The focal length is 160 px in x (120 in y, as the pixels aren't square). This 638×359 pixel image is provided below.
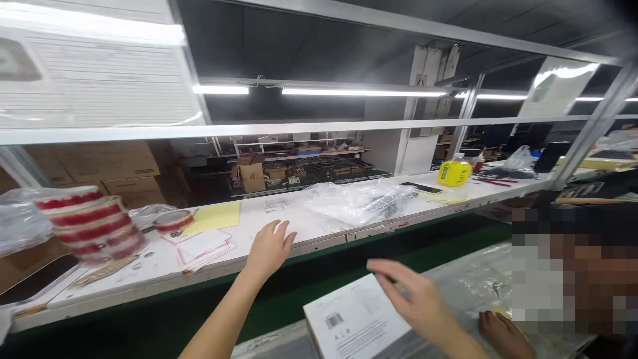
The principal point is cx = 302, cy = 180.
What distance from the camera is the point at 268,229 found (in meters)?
0.36

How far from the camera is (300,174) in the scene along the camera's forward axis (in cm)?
224.9

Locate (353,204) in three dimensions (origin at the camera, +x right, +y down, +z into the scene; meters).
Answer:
(0.168, 0.105, 0.514)

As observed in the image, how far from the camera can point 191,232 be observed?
50.2 centimetres

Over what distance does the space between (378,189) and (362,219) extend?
22.5 centimetres

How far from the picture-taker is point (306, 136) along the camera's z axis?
2.43 meters

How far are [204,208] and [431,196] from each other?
95.0 cm

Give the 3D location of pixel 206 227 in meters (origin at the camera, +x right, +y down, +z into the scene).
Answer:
(-0.323, 0.207, 0.525)

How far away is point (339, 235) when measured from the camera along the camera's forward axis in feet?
1.47

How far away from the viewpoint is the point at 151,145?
2046 mm

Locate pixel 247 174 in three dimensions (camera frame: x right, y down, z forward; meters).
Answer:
(-0.628, -0.096, 1.797)

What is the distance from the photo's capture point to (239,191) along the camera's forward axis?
2.05m

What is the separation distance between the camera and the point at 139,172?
1653mm

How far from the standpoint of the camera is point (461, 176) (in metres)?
0.74
